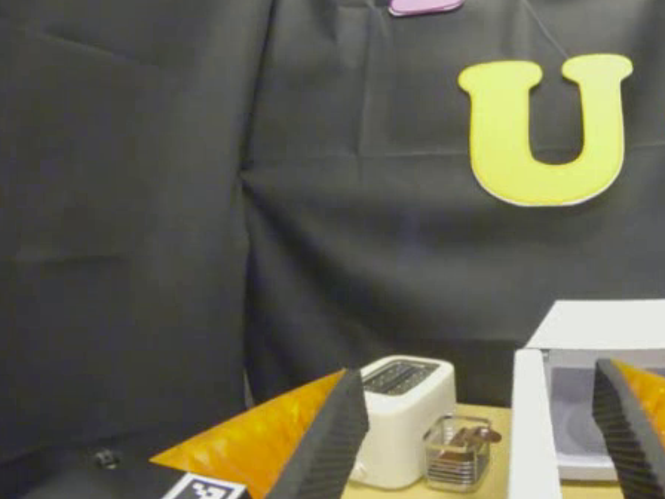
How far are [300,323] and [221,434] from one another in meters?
0.957

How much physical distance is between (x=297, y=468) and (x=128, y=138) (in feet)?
2.845

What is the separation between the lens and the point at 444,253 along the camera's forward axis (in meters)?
0.896

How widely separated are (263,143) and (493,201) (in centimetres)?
54.4

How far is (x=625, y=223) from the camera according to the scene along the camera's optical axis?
740 millimetres

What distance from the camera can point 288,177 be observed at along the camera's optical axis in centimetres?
103.8

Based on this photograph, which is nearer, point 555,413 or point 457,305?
point 555,413

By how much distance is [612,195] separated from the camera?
2.449ft

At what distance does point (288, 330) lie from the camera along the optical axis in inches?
42.78

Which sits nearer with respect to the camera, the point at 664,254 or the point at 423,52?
the point at 664,254

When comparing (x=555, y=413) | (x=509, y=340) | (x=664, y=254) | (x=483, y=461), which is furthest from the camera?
(x=509, y=340)

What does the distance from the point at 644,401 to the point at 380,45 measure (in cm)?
103.7

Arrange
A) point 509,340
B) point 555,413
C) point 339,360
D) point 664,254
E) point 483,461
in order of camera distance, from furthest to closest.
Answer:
point 339,360, point 509,340, point 664,254, point 483,461, point 555,413

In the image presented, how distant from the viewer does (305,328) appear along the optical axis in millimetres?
1066

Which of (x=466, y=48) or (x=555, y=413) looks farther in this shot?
(x=466, y=48)

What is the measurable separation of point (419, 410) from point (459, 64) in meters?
0.749

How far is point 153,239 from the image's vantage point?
0.887 meters

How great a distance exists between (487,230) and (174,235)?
61.4 centimetres

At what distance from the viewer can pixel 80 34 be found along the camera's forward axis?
0.712 metres

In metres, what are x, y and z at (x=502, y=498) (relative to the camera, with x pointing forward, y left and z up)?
(0.557, -0.197, -0.411)

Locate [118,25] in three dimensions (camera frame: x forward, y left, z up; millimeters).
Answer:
(771, 456, 446)

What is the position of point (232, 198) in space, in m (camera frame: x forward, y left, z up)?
(1.047, 0.227, 0.120)

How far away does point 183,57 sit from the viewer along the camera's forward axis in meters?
0.908
